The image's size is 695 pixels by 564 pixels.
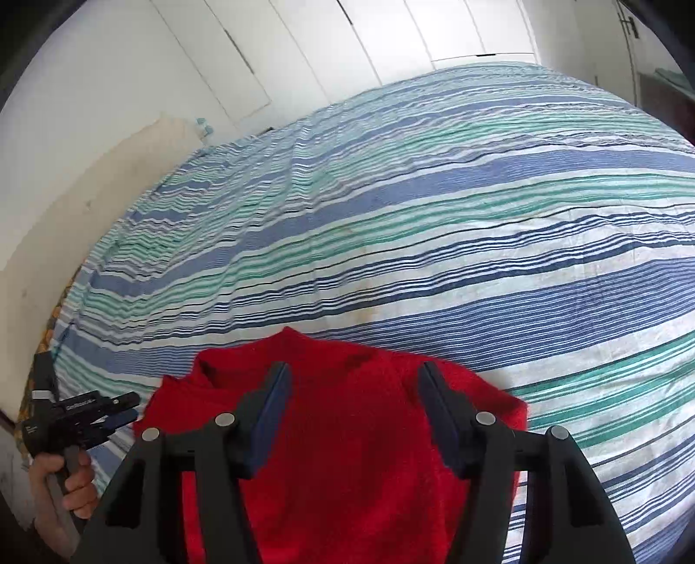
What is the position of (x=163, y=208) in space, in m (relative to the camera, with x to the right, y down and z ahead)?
(-0.727, -0.351, 0.815)

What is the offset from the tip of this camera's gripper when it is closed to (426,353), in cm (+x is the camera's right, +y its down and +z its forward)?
(5.6, 0.5, 6.8)

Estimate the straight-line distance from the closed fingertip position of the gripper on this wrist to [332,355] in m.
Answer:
0.085

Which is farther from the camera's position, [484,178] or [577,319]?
[484,178]

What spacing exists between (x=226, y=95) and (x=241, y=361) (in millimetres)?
2338

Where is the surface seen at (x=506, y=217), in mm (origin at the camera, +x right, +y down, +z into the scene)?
(161, -85, 237)

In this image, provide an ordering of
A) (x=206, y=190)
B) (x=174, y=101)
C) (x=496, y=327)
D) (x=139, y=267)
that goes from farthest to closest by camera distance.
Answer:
(x=174, y=101) → (x=206, y=190) → (x=139, y=267) → (x=496, y=327)

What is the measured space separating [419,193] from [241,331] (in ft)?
0.944

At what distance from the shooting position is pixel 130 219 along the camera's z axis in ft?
2.525

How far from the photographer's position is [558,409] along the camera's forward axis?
0.125 m

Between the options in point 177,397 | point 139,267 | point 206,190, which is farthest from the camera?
point 206,190

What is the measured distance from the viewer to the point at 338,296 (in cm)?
27.8

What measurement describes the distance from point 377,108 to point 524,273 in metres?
0.761

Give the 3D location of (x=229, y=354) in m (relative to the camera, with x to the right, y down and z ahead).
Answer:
(-0.130, 0.059, 0.263)

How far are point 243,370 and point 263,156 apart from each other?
0.903 metres

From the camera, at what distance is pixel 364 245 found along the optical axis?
0.310 metres

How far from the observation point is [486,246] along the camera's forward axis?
22.9cm

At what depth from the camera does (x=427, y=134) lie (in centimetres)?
43.1

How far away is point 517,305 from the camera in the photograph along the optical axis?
18.2 cm

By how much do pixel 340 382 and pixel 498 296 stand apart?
0.470ft

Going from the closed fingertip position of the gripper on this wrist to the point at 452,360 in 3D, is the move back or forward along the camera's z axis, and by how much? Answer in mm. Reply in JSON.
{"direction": "forward", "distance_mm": 55}

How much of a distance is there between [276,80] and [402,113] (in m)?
1.615

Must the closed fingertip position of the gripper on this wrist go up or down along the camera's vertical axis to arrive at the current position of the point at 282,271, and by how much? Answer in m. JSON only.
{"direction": "up", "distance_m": 0.074}

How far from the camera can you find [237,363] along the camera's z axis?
252 millimetres

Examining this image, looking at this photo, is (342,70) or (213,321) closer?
(213,321)

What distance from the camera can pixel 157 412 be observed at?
0.838ft

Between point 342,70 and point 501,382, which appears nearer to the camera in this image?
point 501,382
